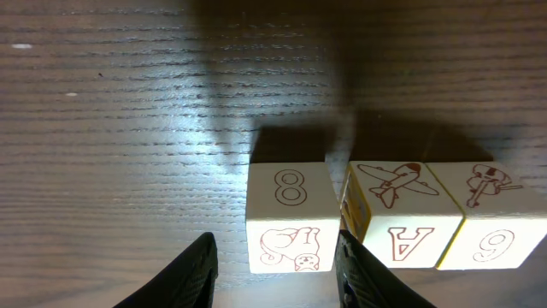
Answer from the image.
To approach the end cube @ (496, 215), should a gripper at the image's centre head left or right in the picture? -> right
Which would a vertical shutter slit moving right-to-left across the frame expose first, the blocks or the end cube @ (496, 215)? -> the end cube
